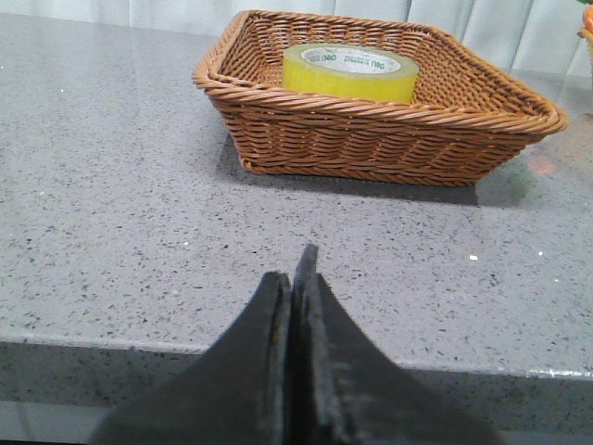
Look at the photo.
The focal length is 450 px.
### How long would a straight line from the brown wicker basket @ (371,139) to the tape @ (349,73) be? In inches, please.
2.9 inches

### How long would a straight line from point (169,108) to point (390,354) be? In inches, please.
12.5 inches

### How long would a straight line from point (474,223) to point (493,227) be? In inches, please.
0.4 inches

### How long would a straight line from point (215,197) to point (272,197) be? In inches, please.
1.4 inches

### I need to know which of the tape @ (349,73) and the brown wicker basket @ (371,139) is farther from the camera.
the tape

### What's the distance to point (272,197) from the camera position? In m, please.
0.294 meters

